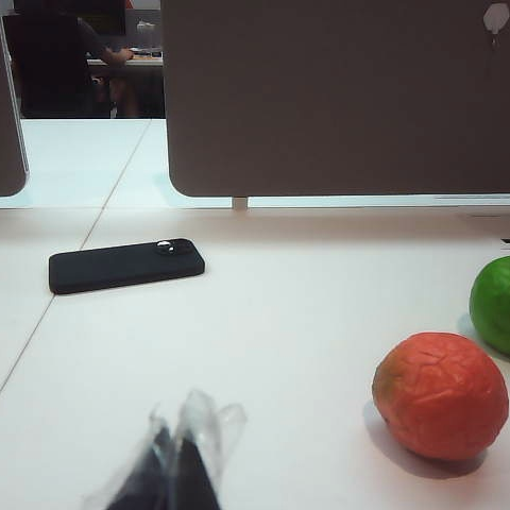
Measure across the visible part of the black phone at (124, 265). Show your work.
Actual span ≈ 16.1 cm
Edge pixels: (49, 275), (200, 256)
Span in the image = √((200 − 49)² + (275 − 256)²) = 152 px
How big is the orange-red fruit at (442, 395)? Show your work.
Actual span ≈ 7.3 cm
Edge pixels: (397, 440), (485, 353)
Span in the image = √((485 − 397)² + (440 − 353)²) = 124 px
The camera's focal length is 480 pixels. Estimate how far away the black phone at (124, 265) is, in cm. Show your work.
Depth = focal length × actual span ÷ span in the image = 480 × 16.1 ÷ 152 = 50.8 cm
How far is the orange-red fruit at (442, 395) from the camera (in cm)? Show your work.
Depth = focal length × actual span ÷ span in the image = 480 × 7.3 ÷ 124 = 28.3 cm
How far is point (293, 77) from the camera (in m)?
0.612
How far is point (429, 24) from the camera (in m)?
0.590
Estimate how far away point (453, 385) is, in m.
0.268
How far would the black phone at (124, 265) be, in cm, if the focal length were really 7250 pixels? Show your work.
Depth = focal length × actual span ÷ span in the image = 7250 × 16.1 ÷ 152 = 767.9 cm
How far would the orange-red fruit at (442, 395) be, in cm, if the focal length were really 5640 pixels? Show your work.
Depth = focal length × actual span ÷ span in the image = 5640 × 7.3 ÷ 124 = 332.0 cm
